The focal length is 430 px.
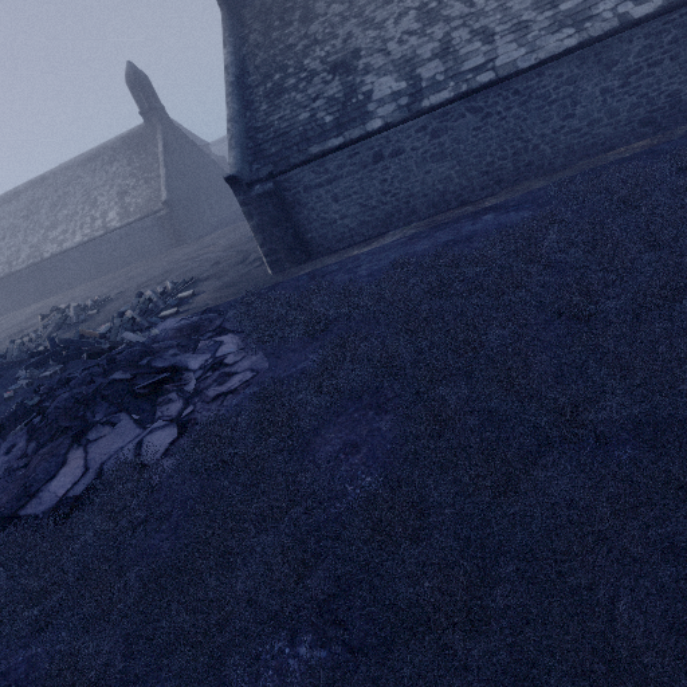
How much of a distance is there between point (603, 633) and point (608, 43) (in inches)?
509

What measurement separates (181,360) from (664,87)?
13487 mm

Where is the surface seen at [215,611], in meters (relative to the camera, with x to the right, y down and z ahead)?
(-1.05, 2.15, 3.63)

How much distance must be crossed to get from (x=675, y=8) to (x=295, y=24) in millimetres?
10527

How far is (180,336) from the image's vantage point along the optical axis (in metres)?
10.4

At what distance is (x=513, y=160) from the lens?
11.7m

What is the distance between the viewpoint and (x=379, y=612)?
325 cm

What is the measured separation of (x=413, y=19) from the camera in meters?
12.0

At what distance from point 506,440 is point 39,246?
39.0 meters

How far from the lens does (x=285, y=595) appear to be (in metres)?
3.78

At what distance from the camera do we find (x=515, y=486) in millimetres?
3431

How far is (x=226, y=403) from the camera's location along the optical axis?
739 cm

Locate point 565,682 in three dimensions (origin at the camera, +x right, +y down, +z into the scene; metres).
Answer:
(1.22, 1.85, 2.57)

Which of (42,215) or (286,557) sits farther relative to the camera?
(42,215)

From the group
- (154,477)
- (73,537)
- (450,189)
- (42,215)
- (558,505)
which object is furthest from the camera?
(42,215)

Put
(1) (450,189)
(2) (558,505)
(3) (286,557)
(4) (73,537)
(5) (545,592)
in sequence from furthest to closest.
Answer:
(1) (450,189), (4) (73,537), (3) (286,557), (2) (558,505), (5) (545,592)

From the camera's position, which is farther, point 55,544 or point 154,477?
point 154,477

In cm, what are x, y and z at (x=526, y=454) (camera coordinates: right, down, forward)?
(160, 95, 390)

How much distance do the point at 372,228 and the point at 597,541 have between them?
10975 mm

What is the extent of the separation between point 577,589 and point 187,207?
110ft

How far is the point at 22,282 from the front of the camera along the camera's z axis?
1309 inches

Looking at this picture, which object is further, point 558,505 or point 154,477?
point 154,477

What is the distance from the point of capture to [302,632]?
141 inches
